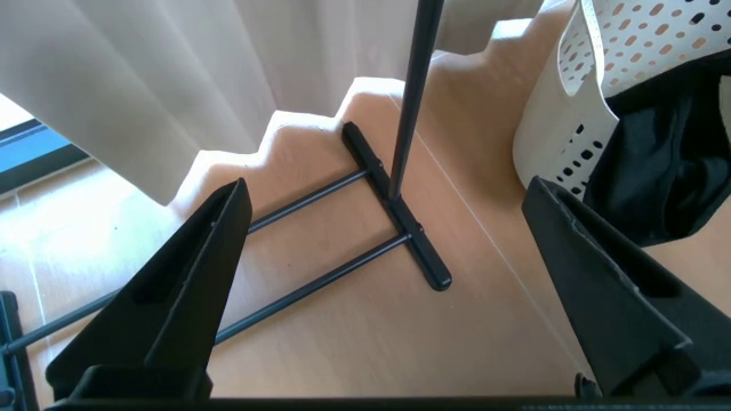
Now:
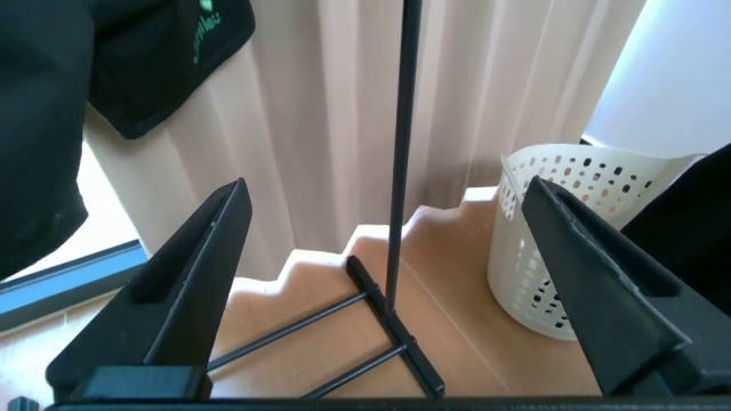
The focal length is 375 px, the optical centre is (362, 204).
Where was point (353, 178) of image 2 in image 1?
[348, 17]
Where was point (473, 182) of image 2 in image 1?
[506, 13]
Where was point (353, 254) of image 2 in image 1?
[350, 118]
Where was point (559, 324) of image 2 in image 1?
hidden
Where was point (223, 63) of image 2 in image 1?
out of view
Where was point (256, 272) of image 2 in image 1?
[232, 145]
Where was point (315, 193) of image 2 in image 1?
[296, 42]
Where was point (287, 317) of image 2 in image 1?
[274, 198]
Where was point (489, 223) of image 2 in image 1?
[522, 77]
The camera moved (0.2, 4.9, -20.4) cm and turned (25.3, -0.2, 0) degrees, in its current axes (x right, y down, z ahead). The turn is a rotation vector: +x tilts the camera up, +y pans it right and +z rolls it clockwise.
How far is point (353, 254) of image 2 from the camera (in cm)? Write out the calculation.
In image 1: (350, 118)
Lens distortion: small
Without the rotation = (350, 118) rotated by (-25.3, 0.2, 0) degrees = (351, 286)
Shift in y = 286 - 254 = 32 px
Pixels from centre = 286 - 204 = 82 px
Depth = (focal length · move down - pixels from centre · move ahead) / shift = (375 · 4.9 - 82 · (-20.4)) / 32 = (1837.5 - (-1672.8)) / 32 = 3510.3 / 32 = 109.7 cm
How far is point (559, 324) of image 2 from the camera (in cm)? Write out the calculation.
In image 1: hidden, so can't triangulate
Estimated depth ≈ 82.9 cm
